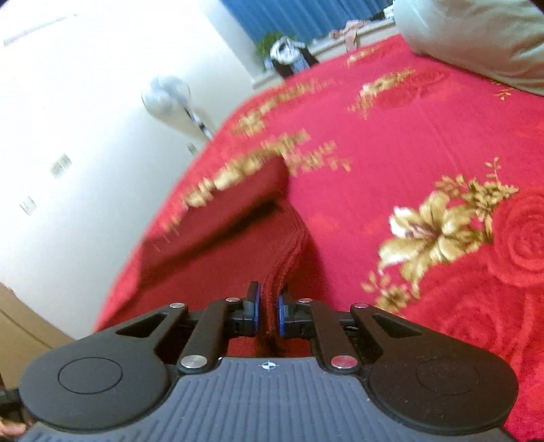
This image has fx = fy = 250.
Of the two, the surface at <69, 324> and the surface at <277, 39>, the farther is the surface at <277, 39>.
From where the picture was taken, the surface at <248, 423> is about 0.04m away.
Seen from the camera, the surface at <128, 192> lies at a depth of 1.62m.
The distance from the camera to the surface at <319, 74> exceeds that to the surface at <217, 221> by 0.59m.
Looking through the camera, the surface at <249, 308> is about 0.10m away.
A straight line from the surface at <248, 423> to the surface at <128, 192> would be 1.90m long.
